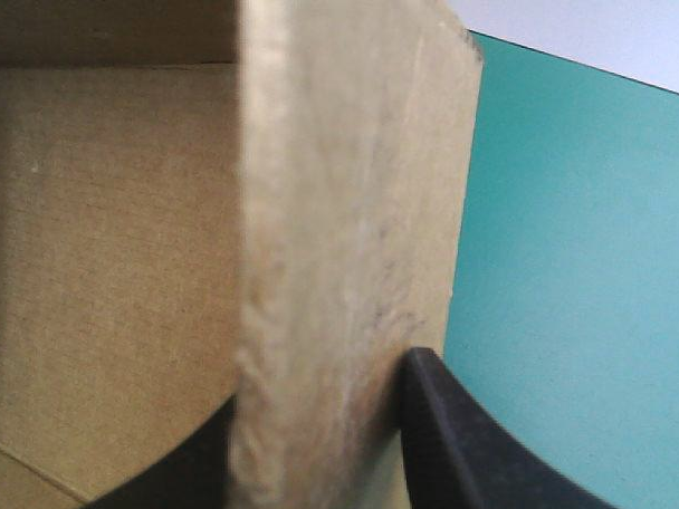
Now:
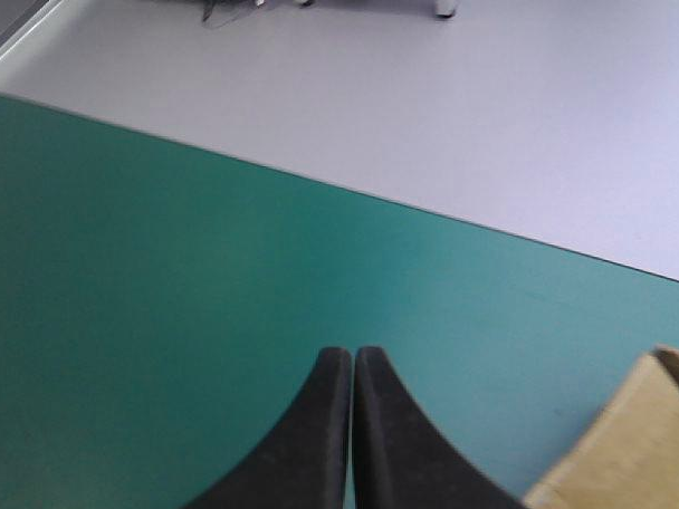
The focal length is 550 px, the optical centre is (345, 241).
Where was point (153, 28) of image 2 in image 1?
out of view
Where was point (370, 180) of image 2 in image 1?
[638, 60]
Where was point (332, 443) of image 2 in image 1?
on the gripper
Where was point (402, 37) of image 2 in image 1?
out of view
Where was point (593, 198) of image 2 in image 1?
out of view
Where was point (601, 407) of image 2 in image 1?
out of view
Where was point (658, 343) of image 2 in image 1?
out of view
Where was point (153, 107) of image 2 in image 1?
out of view
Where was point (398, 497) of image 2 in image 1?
on the gripper
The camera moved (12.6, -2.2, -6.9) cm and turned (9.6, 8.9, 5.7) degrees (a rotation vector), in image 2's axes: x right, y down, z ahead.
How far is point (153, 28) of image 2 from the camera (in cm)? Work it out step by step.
Match in image 1: out of view, so can't triangulate
Depth by eye ~ 80.0 cm
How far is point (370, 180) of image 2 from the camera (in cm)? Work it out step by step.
Match in image 1: (638, 60)
Lens distortion: small
With the camera's turn undone = (638, 60) rotated by (-9.6, -8.9, -5.7) degrees = (514, 145)
Disparity in x = 514 - 370 = 144 px
Pixels from centre = 514 - 345 = 169 px
Depth = (focal length * move right - pixels from centre * move ahead) / disparity = (550 * 12.6 - 169 * (-6.9)) / 144 = (6930 - (-1166.1)) / 144 = 8096.1 / 144 = 56.2 cm
